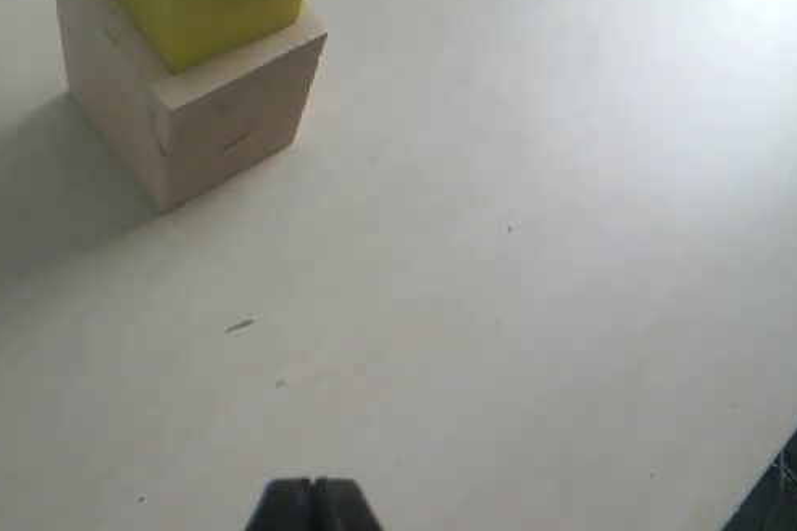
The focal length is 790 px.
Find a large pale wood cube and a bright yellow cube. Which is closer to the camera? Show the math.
Large pale wood cube: at (187, 129), depth ≈ 31.8 cm
Bright yellow cube: at (194, 16), depth ≈ 28.2 cm
Compare the depths: 28.2 < 31.8
Closer: bright yellow cube
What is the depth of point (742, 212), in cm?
44.2
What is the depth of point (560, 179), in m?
0.426
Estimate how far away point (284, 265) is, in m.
0.375
